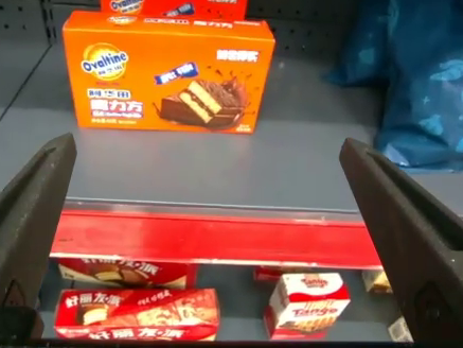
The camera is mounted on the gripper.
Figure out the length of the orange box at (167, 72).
7.1 inches
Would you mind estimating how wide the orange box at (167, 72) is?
4.1 inches
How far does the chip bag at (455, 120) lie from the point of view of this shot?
12.0 inches
